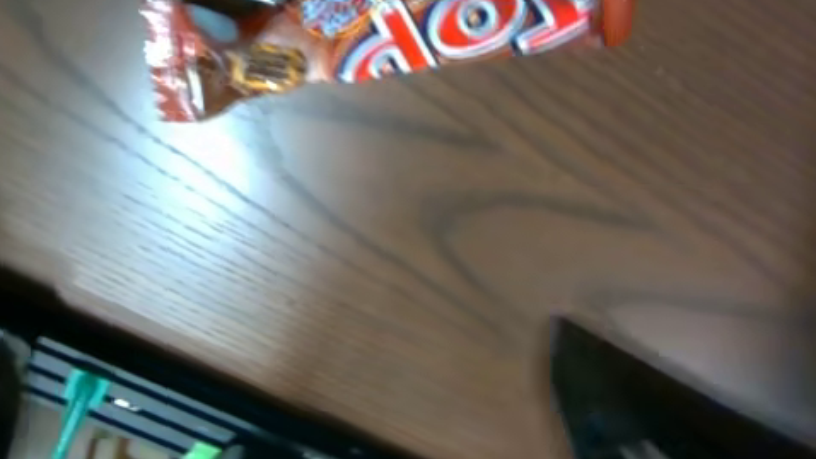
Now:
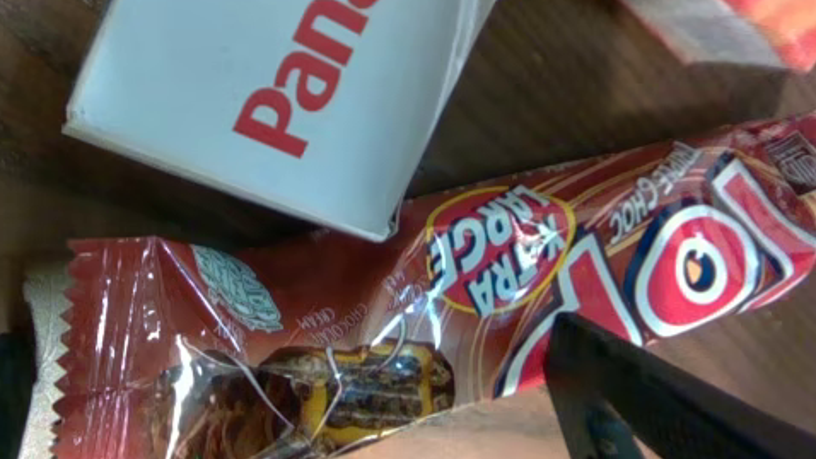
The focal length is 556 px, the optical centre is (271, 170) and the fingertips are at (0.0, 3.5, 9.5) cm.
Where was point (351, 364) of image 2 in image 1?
[253, 54]
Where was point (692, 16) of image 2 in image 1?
out of view
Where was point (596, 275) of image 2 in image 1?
[401, 18]
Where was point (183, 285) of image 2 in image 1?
[185, 22]
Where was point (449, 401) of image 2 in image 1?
[304, 75]
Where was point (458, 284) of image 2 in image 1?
[313, 21]
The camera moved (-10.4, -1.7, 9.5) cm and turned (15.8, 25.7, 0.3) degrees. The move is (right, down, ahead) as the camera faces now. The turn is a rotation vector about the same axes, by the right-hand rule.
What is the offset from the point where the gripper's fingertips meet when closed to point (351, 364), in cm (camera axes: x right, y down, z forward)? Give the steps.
Same point in image 1: (253, 54)
Lens distortion: small
Without the rotation = (253, 54) rotated by (-15.8, -25.7, -0.3) degrees = (-18, 208)
Disparity in x = -18 − 351 = -369 px
Pixels from centre = -18 − 271 = -289 px
Depth = (focal length × move right − pixels from centre × move ahead) / disparity = (556 × (-10.4) − (-289) × 9.5) / (-369) = (-5782.4 − (-2745.5)) / (-369) = -3036.9 / (-369) = 8.2 cm
Right of the camera = (x − centre x) × depth / focal length = (351 − 271) × 8.2 / 556 = 1.2 cm
Down from the camera = (y − centre y) × depth / focal length = (364 − 170) × 8.2 / 556 = 2.9 cm
Offset = (right, down, depth) − fingertips = (1.2, 2.9, 8.2) − (0.0, 3.5, 9.5) = (1.2, -0.6, -1.3) cm
If I closed now, would that point be between the fingertips? maybe
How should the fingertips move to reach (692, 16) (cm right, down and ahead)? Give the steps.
Same point in image 1: out of view, so can't triangulate
Estimated depth ≈ 10.3 cm
Right of the camera = (x − centre x) × depth / focal length = (692 − 271) × 10.3 / 556 = 7.8 cm
Down from the camera = (y − centre y) × depth / focal length = (16 − 170) × 10.3 / 556 = -2.9 cm
Offset = (right, down, depth) − fingertips = (7.8, -2.9, 10.3) − (0.0, 3.5, 9.5) = (7.8, -6.4, 0.8) cm
If I closed now, would that point be between the fingertips? no
